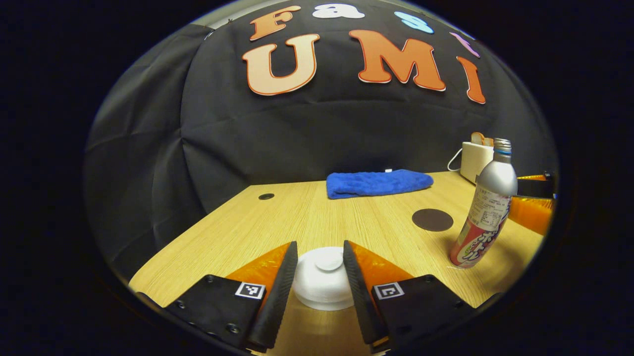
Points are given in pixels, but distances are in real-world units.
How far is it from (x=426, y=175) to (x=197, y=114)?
2.993 ft

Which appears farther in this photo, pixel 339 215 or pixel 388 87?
pixel 388 87

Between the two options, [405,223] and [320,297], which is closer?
[320,297]

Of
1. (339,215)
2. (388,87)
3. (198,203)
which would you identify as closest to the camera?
(339,215)

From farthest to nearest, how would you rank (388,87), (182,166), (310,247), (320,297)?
(182,166), (388,87), (310,247), (320,297)

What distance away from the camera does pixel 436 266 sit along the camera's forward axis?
0.139 metres

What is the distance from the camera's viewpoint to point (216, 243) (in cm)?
25.1

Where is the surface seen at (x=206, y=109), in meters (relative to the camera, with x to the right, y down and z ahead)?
(-0.469, -0.346, 0.480)

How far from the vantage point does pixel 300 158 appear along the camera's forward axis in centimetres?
60.2

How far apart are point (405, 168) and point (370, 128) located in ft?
0.747

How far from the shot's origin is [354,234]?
0.873ft

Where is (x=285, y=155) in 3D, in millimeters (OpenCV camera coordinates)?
(-126, -117, 598)

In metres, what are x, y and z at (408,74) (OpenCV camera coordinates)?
(0.315, -0.421, 0.355)

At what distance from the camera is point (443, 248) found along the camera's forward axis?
16.6 centimetres

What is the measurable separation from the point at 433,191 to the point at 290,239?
0.419m

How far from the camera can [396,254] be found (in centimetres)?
19.0

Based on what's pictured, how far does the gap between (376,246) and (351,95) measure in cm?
51.6

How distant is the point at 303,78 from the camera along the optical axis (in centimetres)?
45.4

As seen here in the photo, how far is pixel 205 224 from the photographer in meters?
0.327

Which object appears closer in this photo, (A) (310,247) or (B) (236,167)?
(A) (310,247)

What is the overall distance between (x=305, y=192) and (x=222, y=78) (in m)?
0.645

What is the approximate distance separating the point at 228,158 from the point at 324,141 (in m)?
0.407

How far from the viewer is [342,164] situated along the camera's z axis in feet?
1.942
